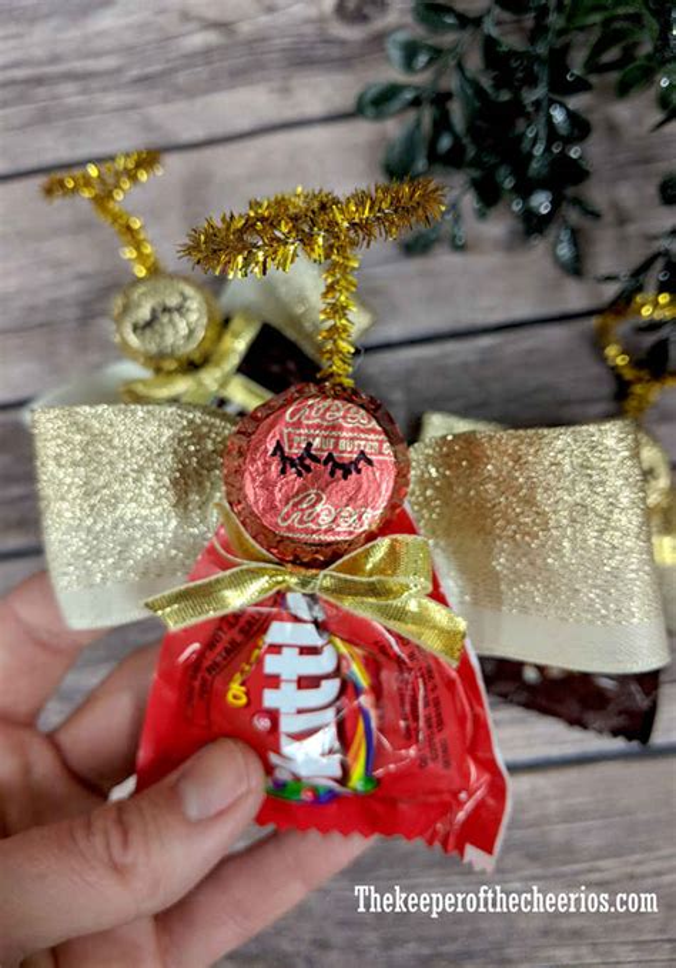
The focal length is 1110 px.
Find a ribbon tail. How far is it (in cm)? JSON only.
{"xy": [217, 596], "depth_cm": 19.2}
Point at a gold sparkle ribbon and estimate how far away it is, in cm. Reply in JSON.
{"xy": [465, 498], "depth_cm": 20.5}
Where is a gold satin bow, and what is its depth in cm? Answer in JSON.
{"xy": [345, 584], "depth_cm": 18.6}
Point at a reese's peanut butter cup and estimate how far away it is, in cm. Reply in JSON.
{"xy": [315, 473], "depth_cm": 17.3}
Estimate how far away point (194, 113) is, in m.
0.242
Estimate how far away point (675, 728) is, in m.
0.241
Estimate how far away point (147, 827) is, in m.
0.194
